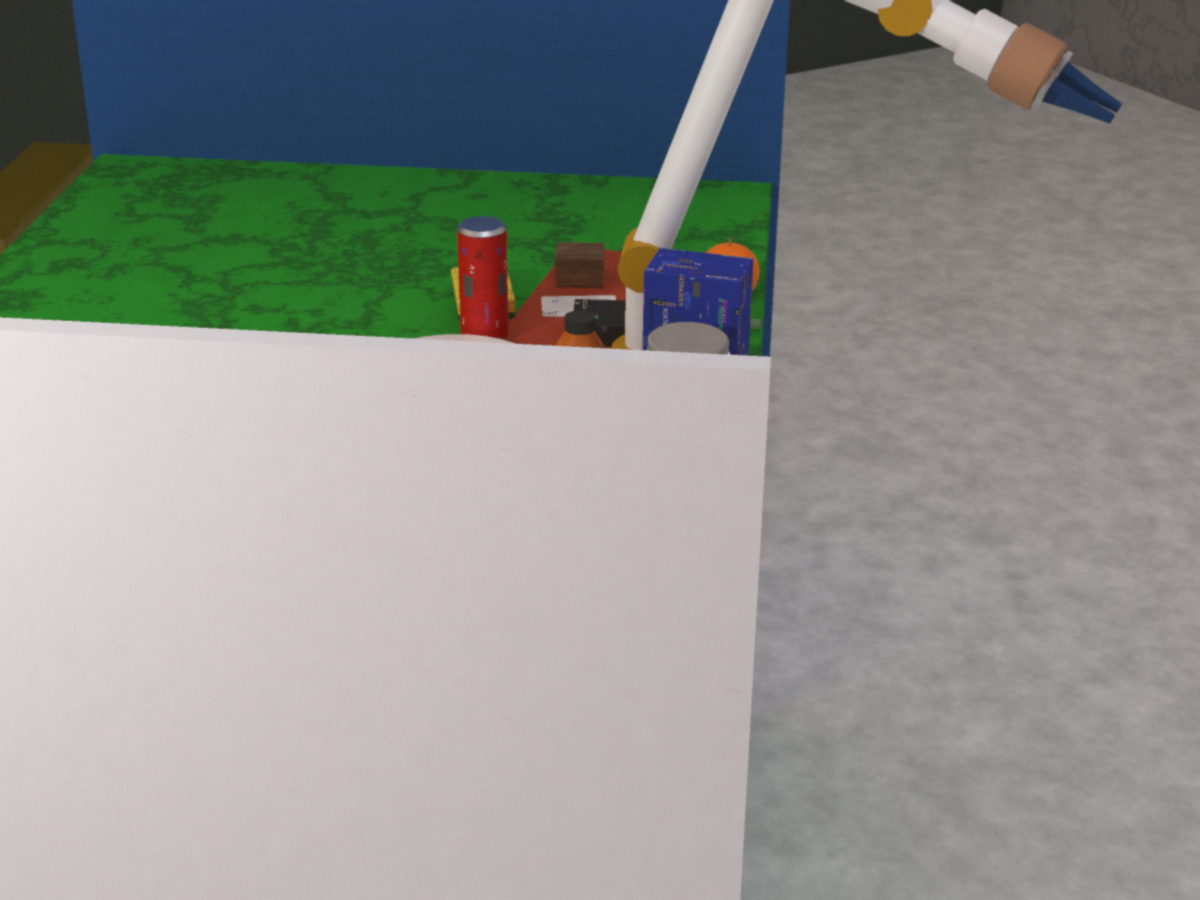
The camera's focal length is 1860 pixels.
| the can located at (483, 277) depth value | 200 cm |
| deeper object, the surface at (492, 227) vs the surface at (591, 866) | the surface at (492, 227) |
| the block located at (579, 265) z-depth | 216 cm |
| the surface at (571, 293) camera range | 216 cm |
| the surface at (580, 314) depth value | 182 cm |
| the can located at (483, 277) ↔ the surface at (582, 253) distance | 21 cm |
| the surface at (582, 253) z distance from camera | 217 cm |
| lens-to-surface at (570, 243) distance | 220 cm |
